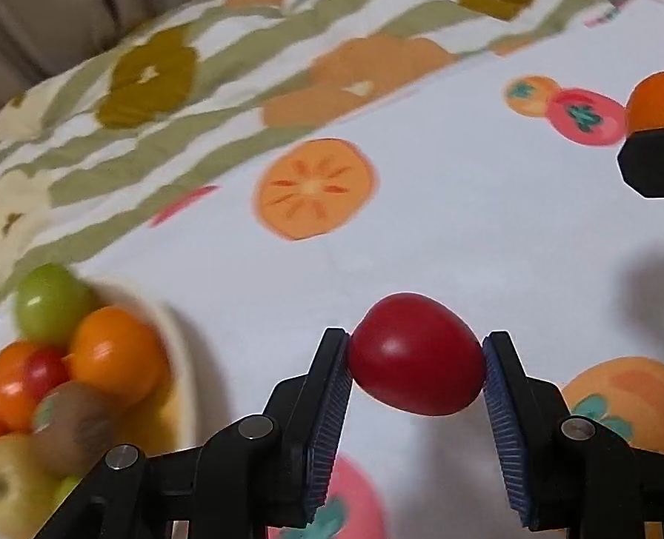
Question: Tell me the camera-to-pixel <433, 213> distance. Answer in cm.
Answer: 26.0

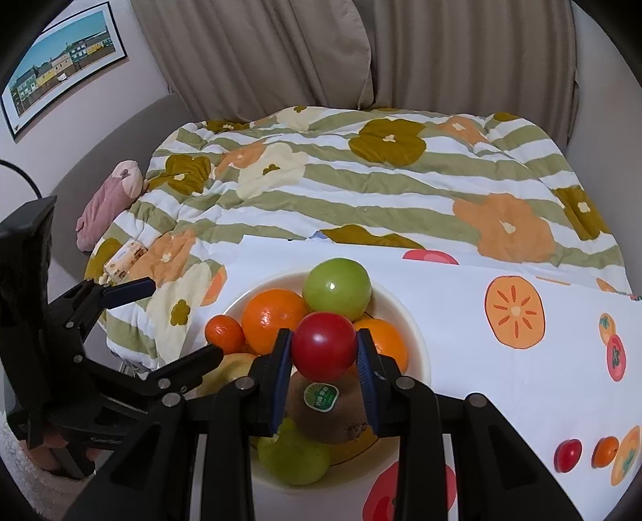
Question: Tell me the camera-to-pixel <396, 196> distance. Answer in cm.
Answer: 57.6

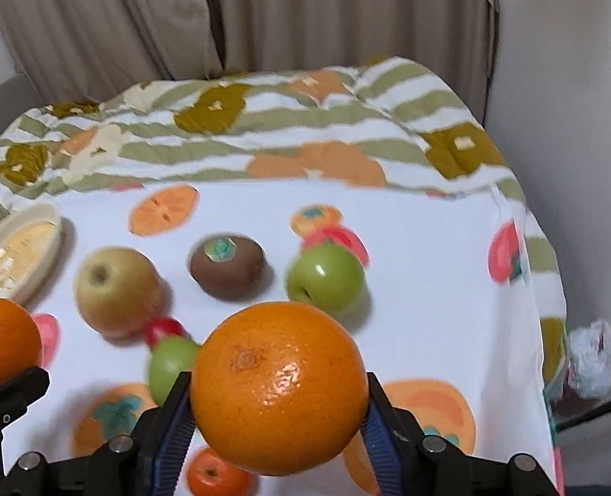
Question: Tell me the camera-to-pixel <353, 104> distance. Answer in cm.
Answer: 77.5

